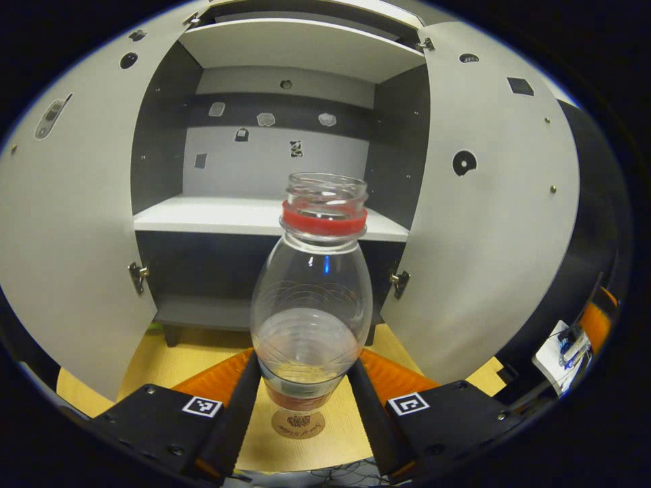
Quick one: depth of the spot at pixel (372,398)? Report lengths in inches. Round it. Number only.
3
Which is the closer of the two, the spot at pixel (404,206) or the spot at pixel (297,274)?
spot at pixel (297,274)
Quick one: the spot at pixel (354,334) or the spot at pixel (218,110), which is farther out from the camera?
spot at pixel (218,110)
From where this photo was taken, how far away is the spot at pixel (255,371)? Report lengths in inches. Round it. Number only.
4
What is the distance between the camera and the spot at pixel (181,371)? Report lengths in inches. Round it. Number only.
11
